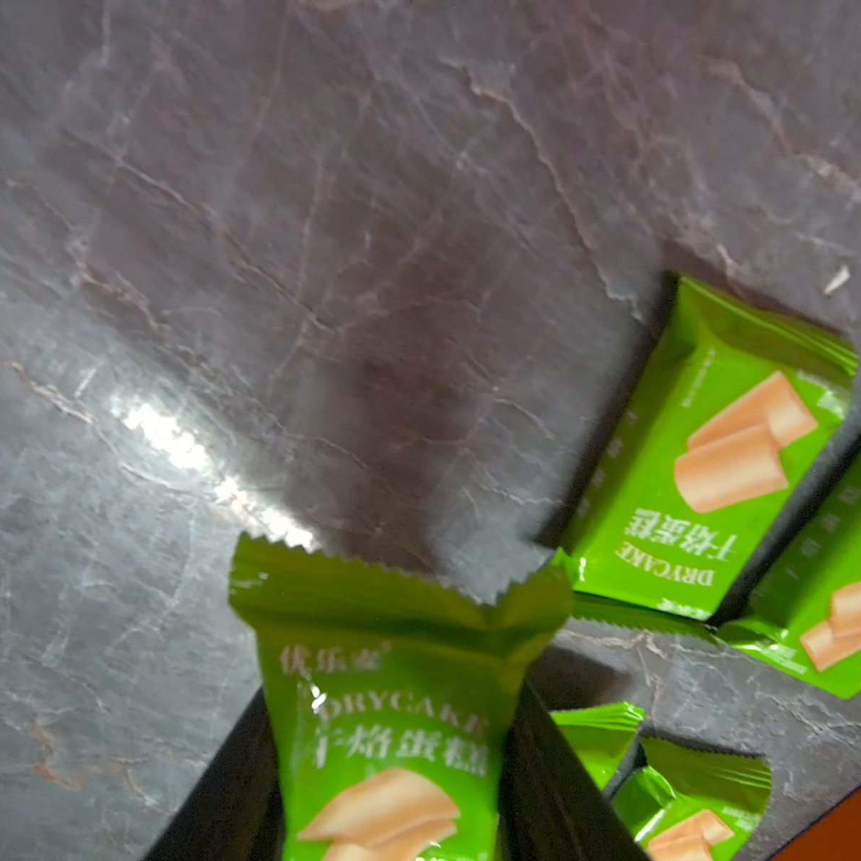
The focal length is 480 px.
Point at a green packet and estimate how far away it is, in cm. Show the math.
Position in the image: (735, 414)
Edge pixels: (619, 424), (787, 499)
Span in the image = sqrt((787 - 619)^2 + (499 - 424)^2) = 184 px
True span: about 4.4 cm
Distance from the camera = focal length * true span / span in the image = 480 * 4.4 / 184 = 11.5 cm
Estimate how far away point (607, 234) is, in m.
0.105
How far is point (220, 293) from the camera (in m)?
0.102
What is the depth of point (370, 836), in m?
0.070
